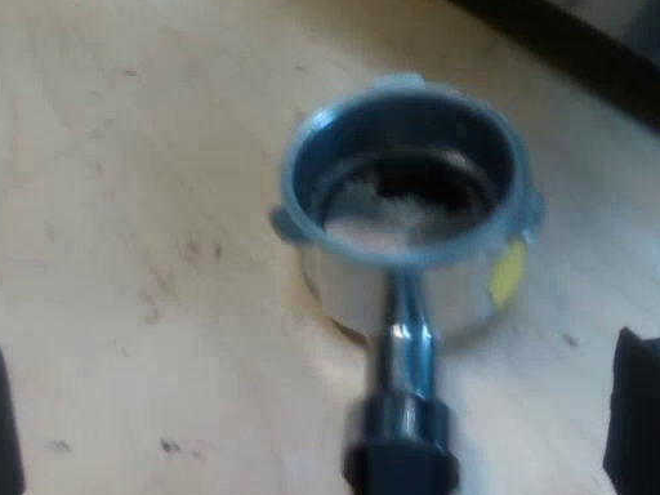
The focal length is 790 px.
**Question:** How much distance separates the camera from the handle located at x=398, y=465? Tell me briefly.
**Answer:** The range from the camera to the handle located at x=398, y=465 is 16.4cm.

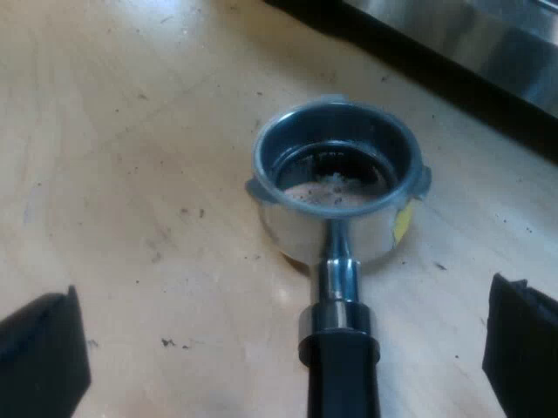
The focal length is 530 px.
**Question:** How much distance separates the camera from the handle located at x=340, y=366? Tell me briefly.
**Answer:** The range from the camera to the handle located at x=340, y=366 is 15.7cm.

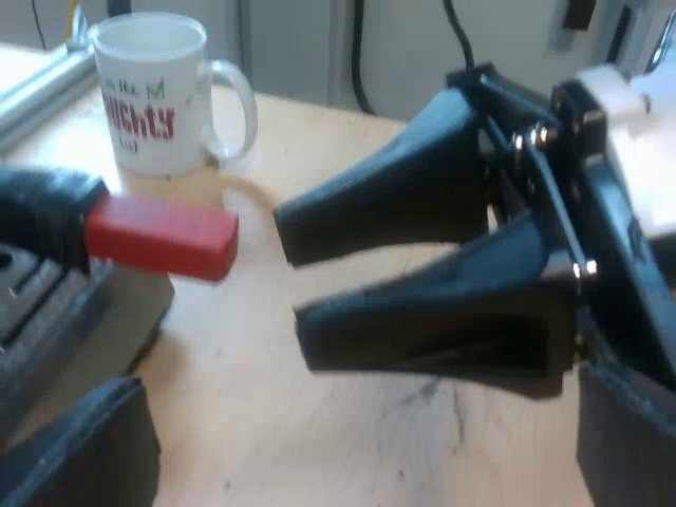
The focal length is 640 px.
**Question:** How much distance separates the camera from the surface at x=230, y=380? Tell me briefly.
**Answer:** The range from the camera to the surface at x=230, y=380 is 35.6cm.

